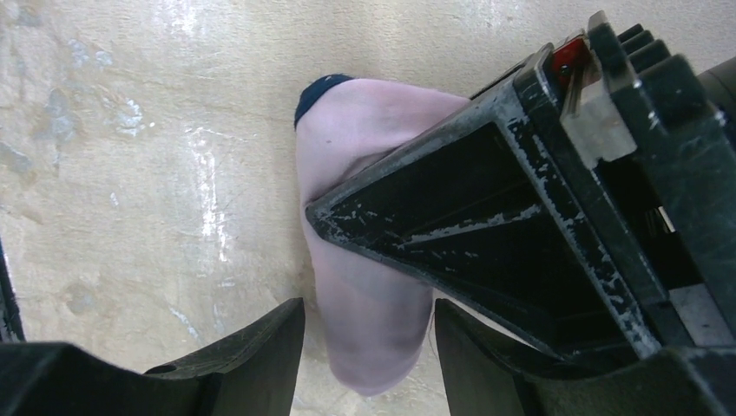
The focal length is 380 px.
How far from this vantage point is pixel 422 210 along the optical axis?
0.332 feet

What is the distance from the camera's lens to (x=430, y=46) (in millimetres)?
143

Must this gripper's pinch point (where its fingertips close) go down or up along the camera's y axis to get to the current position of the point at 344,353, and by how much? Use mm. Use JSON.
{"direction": "down", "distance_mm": 19}

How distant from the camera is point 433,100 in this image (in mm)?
101

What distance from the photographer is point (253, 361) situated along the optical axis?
0.265 ft

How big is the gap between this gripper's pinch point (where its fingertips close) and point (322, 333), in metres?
0.031

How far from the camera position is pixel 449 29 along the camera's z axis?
142 millimetres

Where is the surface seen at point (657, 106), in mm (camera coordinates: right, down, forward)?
(38, -14, 50)

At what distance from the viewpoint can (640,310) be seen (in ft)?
0.239

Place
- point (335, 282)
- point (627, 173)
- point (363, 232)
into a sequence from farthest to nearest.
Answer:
point (335, 282) > point (363, 232) > point (627, 173)

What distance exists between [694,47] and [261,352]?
0.200m

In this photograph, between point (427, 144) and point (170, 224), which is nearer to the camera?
point (427, 144)

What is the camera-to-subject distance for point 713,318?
0.225ft

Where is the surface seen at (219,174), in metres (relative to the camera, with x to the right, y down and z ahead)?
(-0.060, -0.015, 0.144)

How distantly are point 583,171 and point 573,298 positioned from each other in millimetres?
42

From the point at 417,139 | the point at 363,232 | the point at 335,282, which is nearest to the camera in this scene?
the point at 417,139

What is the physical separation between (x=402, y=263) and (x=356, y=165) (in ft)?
0.106

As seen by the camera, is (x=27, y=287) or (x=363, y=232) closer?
(x=363, y=232)

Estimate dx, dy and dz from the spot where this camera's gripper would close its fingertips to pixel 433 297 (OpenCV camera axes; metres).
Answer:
(0.026, -0.001, 0.008)

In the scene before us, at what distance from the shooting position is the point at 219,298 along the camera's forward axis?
0.508 ft

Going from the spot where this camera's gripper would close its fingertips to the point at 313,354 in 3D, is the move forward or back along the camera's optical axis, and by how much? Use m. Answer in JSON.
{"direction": "forward", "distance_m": 0.019}

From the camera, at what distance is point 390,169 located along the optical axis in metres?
0.095

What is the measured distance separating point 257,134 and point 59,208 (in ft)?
0.261

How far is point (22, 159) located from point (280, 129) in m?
0.094

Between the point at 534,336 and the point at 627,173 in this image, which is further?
the point at 534,336

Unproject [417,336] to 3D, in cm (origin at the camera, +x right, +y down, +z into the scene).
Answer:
(1.6, 4.8, 14.6)
